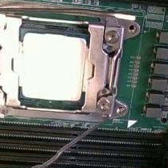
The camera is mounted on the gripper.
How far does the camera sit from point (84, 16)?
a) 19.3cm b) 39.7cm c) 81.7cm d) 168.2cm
a) 19.3cm
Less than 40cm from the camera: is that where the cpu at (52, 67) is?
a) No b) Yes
b) Yes
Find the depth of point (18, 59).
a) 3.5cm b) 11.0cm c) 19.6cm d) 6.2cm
c) 19.6cm
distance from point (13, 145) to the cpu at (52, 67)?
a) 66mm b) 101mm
a) 66mm
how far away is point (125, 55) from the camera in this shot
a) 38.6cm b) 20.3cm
b) 20.3cm
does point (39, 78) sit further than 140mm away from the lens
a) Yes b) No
a) Yes
